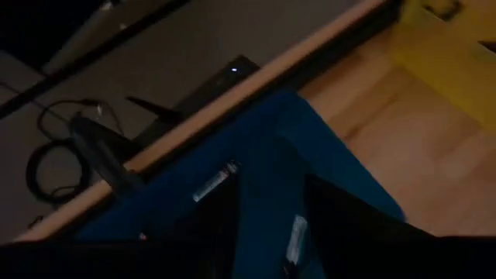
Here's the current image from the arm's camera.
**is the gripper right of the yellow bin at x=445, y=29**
No.

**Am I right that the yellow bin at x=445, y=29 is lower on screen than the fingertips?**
No.

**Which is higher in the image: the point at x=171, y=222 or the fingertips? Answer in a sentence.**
The fingertips are higher in the image.

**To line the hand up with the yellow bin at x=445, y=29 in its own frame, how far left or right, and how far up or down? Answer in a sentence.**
The alignment correction needed for the yellow bin at x=445, y=29 in the tool frame is 14.2 cm right and 7.1 cm up.

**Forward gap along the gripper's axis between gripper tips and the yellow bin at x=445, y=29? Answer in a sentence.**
In the gripper's forward direction, the gap from the tips to the yellow bin at x=445, y=29 measures 11.6 cm.

